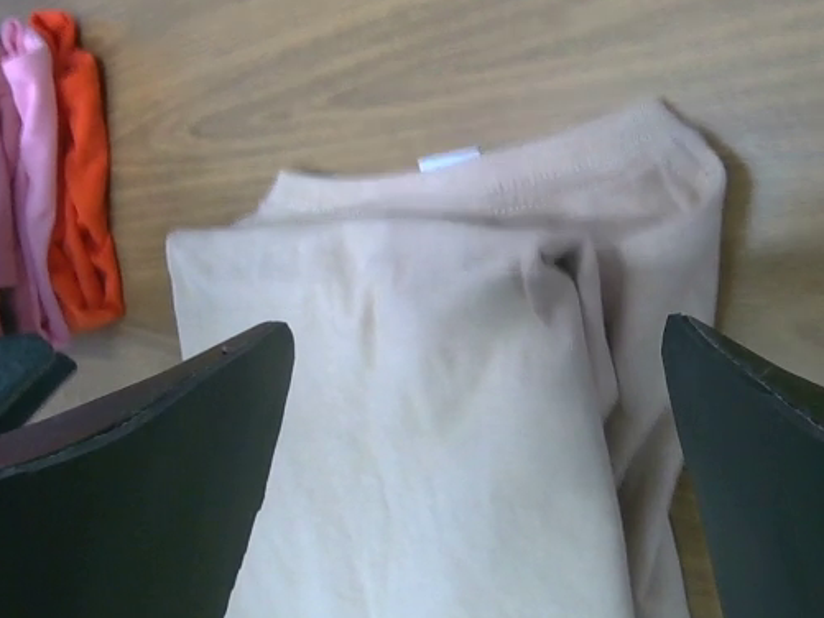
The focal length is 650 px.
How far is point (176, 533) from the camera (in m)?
0.096
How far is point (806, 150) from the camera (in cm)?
17.7
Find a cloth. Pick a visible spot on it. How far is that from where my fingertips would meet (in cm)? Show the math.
Where the fingertips would meet: at (475, 333), depth ≈ 14.9 cm
Cloth: at (84, 262), depth ≈ 39.7 cm
Forward = object depth - fingertip depth = 39.7 - 14.9 = 24.8 cm
Right of the fingertips ≈ -25.0 cm
Down from the fingertips ≈ -1.2 cm
Distance = √(forward² + right² + down²) = √(24.8² + (-25.0)² + (-1.2)²) = 35.2 cm
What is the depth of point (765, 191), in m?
0.185
